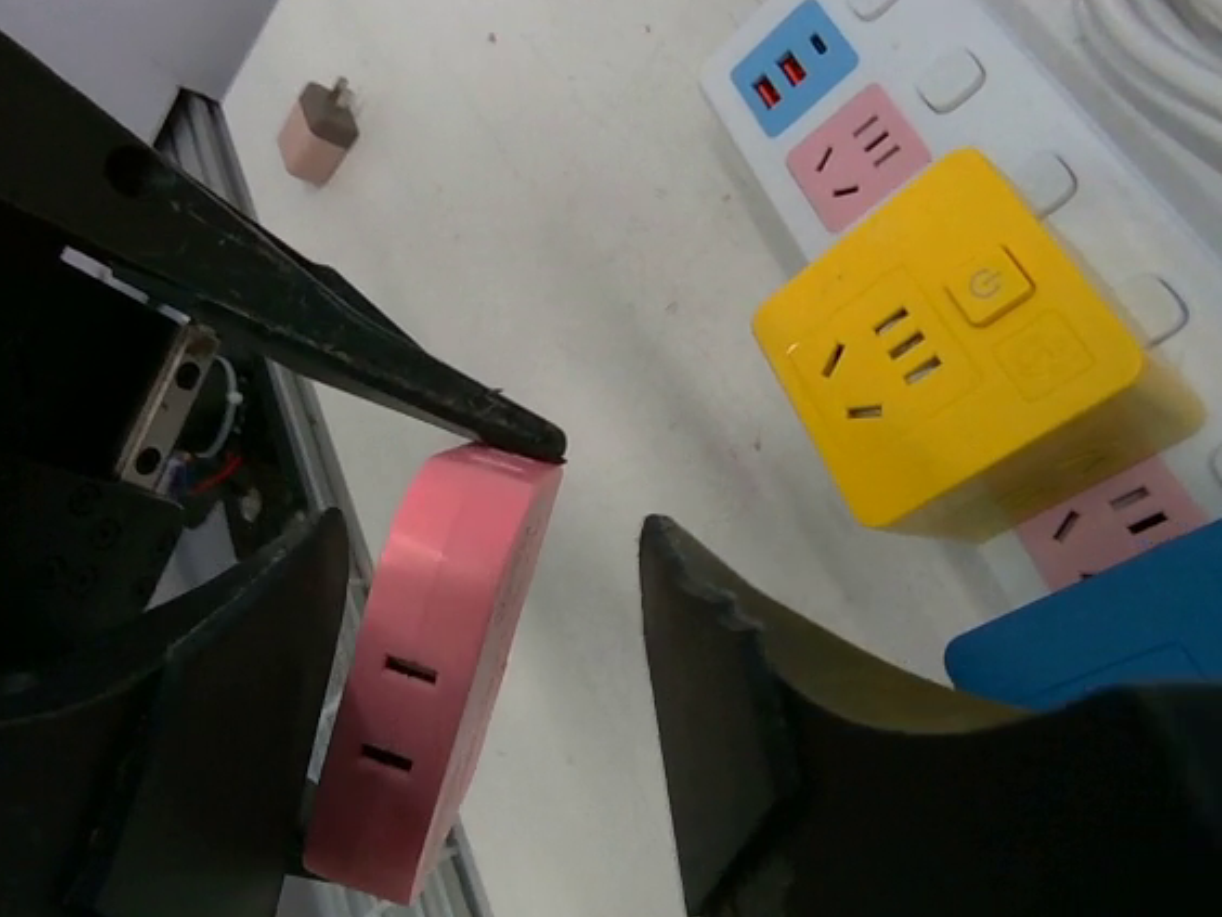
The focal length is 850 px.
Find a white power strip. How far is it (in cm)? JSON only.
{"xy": [878, 11], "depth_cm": 25.0}
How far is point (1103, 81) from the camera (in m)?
0.234
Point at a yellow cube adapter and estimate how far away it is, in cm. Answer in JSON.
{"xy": [969, 384], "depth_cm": 16.2}
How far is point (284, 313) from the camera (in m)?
0.133
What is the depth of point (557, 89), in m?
0.391
